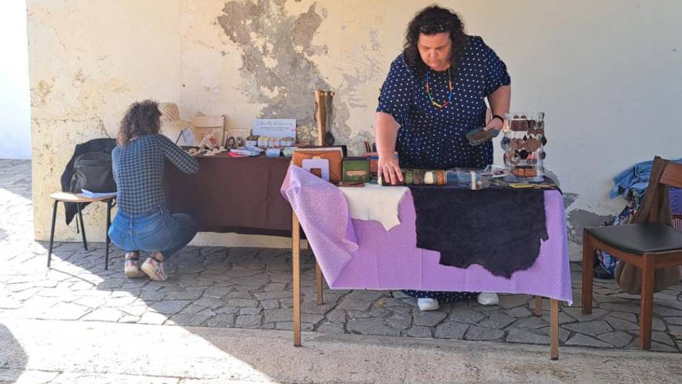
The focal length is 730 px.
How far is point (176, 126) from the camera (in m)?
5.773
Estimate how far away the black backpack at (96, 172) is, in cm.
531.2
